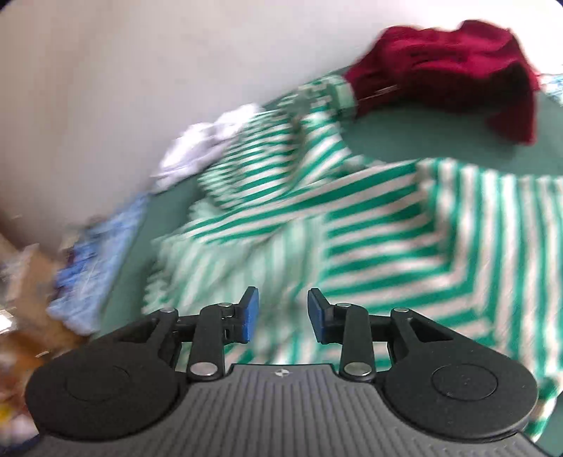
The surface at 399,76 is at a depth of 9.6 inches.
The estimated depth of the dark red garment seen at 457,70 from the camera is 7.5 inches.
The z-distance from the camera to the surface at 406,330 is 2.8 inches.
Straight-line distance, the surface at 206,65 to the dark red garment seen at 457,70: 19.8 inches.
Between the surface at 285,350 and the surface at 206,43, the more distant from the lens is the surface at 206,43.
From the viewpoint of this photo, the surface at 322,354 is 6.0 inches away.
